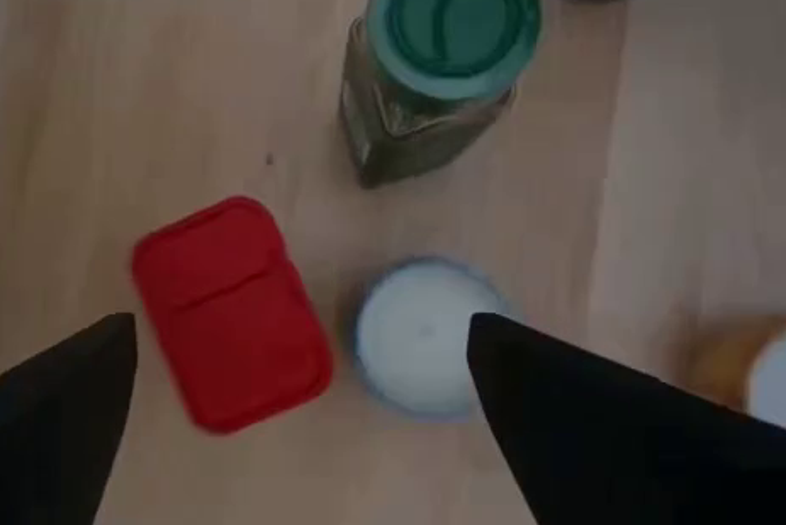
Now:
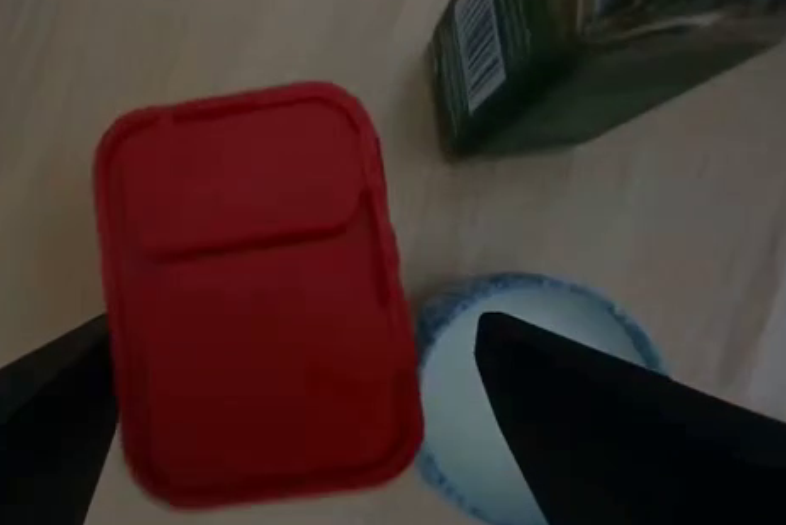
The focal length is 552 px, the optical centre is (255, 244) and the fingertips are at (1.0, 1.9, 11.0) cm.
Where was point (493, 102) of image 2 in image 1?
[371, 159]
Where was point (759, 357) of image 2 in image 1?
[593, 286]
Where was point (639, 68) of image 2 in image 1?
[437, 136]
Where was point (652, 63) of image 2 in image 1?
[443, 134]
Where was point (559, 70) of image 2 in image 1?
[391, 148]
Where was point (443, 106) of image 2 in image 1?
[353, 150]
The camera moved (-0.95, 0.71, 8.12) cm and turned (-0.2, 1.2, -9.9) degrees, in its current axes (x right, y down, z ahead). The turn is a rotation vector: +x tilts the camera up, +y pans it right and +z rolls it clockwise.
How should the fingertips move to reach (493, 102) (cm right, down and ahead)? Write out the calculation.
In image 1: (371, 159)
Lens distortion: small
Corrected for the turn = (371, 159) rotated by (0.2, -1.2, 9.9) degrees = (372, 178)
Parallax in x = 372 - 493 = -121 px
Pixels from centre = 372 - 255 = 117 px
Depth = (focal length * move right - pixels from centre * move ahead) / parallax = (552 * (-0.95) - 117 * 8.12) / (-121) = (-524.4 - 950.04) / (-121) = -1474.44 / (-121) = 12.2 cm
Right of the camera = (x - centre x) * depth / focal length = (493 - 255) * 12.2 / 552 = 5.3 cm
Down from the camera = (y - centre y) * depth / focal length = (102 - 244) * 12.2 / 552 = -3.1 cm
From the fingertips = (right, down, depth) - fingertips = (5.3, -3.1, 12.2) - (1.0, 1.9, 11.0) = (4.3, -5.0, 1.2) cm
Between the fingers? no
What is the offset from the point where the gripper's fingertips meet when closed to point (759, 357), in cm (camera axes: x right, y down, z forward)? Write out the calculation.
In image 1: (593, 286)
Lens distortion: small
Corrected for the turn = (593, 286) rotated by (0.2, -1.2, 9.9) degrees = (565, 339)
Parallax in x = 565 - 759 = -194 px
Pixels from centre = 565 - 255 = 310 px
Depth = (focal length * move right - pixels from centre * move ahead) / parallax = (552 * (-0.95) - 310 * 8.12) / (-194) = (-524.4 - 2517.2) / (-194) = -3041.6 / (-194) = 15.7 cm
Right of the camera ~ 14.6 cm
Down from the camera ~ 3.3 cm
From the fingertips = (right, down, depth) - fingertips = (14.6, 3.3, 15.7) - (1.0, 1.9, 11.0) = (13.6, 1.4, 4.7) cm
Between the fingers? no
